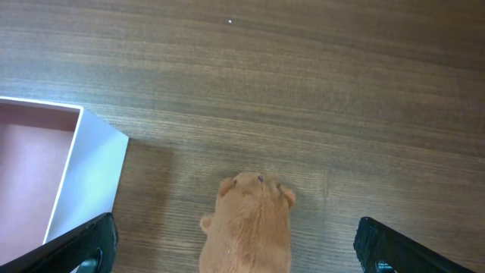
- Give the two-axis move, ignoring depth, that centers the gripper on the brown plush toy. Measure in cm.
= right 0.4; down 6.8
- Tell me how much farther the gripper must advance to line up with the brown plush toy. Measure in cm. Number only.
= 6.7
